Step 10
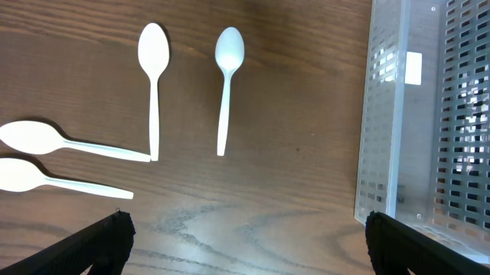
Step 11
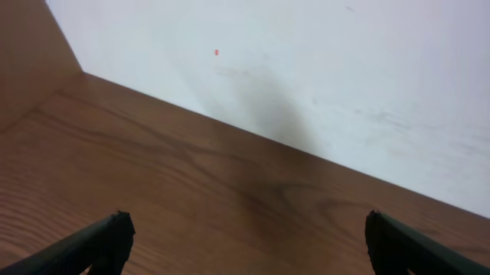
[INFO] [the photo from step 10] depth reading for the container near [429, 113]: 34 cm
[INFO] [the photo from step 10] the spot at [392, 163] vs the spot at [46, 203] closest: The spot at [392, 163]
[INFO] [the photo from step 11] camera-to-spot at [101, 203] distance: 41 cm
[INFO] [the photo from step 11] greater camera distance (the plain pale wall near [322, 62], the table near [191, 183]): The table
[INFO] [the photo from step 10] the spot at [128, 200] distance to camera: 30 cm
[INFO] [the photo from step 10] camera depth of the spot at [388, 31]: 28 cm
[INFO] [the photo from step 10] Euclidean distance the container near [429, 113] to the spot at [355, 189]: 15 cm
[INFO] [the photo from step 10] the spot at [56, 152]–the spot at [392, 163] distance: 38 cm
